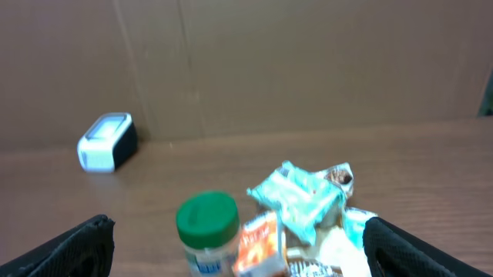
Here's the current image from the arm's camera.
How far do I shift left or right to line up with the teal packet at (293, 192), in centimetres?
To line the gripper up with the teal packet at (293, 192), it needs to move 5.9 centimeters right.
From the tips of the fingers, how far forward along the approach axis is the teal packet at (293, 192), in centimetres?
The forward distance from the fingertips along the approach axis to the teal packet at (293, 192) is 17.7 centimeters.
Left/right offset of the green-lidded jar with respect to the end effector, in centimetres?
The sideways correction needed to align the end effector with the green-lidded jar is 3.7 centimeters left.
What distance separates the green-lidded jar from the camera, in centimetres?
The distance from the camera to the green-lidded jar is 25.1 centimeters.
